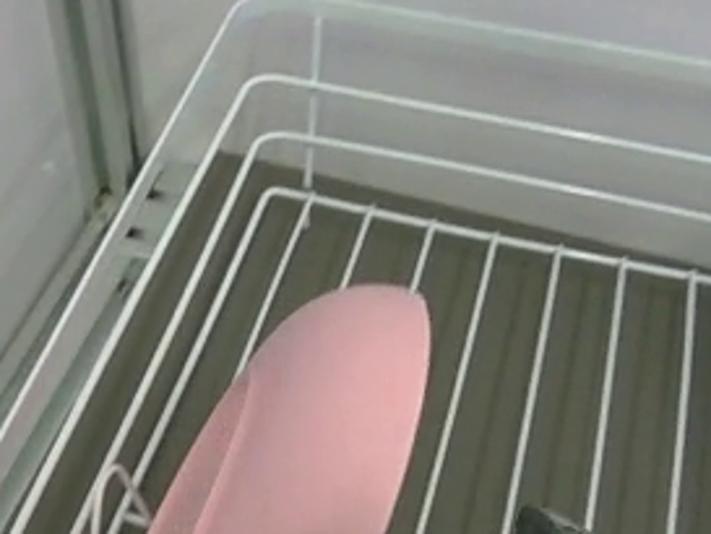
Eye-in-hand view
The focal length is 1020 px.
> How far off is point x=537, y=87 from whoever took this picture?
A. 46.8cm B. 70.8cm
A. 46.8cm
> What's the z-distance of point x=79, y=69 from the camera?
A. 91.6cm B. 165.6cm C. 50.7cm
C. 50.7cm
> distance from camera to point x=22, y=134?
A. 48.3cm B. 30.9cm
A. 48.3cm
> Give the depth of point x=615, y=214 relative to the camera.
A. 22.6cm B. 4.7cm C. 49.5cm D. 10.4cm
C. 49.5cm
> Depth estimate for point x=634, y=100, please.
A. 14.8cm B. 81.0cm C. 26.1cm D. 46.0cm
D. 46.0cm
